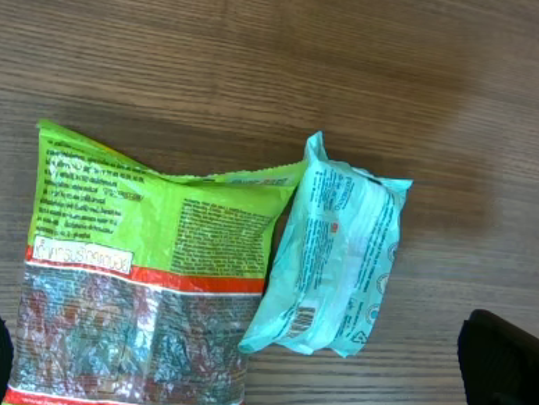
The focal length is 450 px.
**Question:** Is the green snack bag at x=147, y=244 on the gripper's right or left side?
**Answer:** left

**Question:** How much does the wrist need to advance for the fingertips to be even with the teal packet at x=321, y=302, in millimetres? Number only.
**Answer:** 121

**Question:** gripper has to go left to reach the teal packet? Return a boolean.
**Answer:** False

**Question:** tcp to the green snack bag at x=147, y=244 along the approach axis, how far
Answer in millimetres. Number only.
**Answer:** 120

